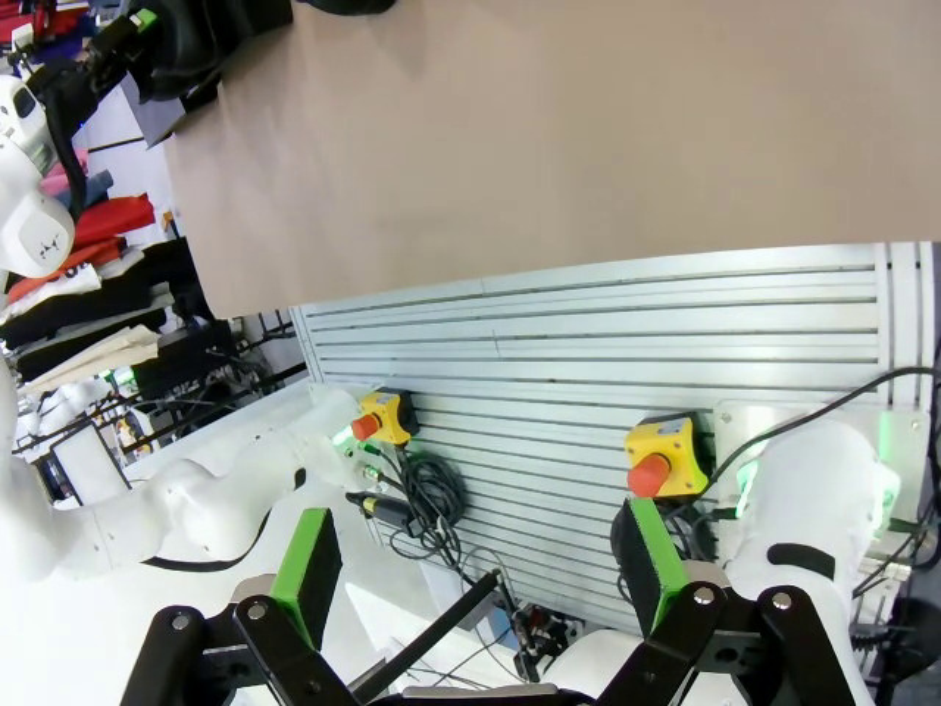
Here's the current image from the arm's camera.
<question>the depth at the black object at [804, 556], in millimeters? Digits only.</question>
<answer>324</answer>
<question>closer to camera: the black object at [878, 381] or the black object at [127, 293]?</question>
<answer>black object at [878, 381]</answer>
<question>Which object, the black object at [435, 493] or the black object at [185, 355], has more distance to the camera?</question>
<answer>black object at [185, 355]</answer>
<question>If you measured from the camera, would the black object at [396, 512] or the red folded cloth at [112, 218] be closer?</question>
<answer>black object</answer>
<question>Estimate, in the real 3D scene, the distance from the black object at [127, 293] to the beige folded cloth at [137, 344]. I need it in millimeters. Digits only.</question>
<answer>192</answer>
